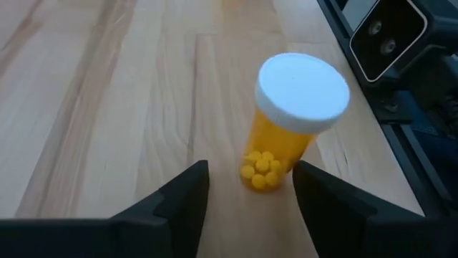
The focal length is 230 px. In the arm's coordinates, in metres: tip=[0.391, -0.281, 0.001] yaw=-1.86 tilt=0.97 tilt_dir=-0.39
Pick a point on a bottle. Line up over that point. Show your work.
Bottle: at (303, 90)
Spot straight below the gripper: (252, 171)
Error right in the picture ≈ 0.003 m
Error up in the picture ≈ -0.001 m
Picture right, in the arm's axes = (cos(yaw), sin(yaw)) = (cos(-1.86), sin(-1.86)) = (-0.285, -0.958)
Picture up, in the arm's axes = (-sin(yaw), cos(yaw)) = (0.958, -0.285)
Move = error right * picture right + error up * picture up = 0.003 * (-0.285, -0.958) + (-0.001) * (0.958, -0.285) = (-0.002, -0.003) m
Goal = tip + move = (0.391, -0.281) + (-0.002, -0.003) = (0.389, -0.284) m
Length of the move = sqrt((-0.002)^2 + (-0.003)^2) = 0.004 m
Lined up already (within 0.02 m)? 0.004 < 0.02, so yes
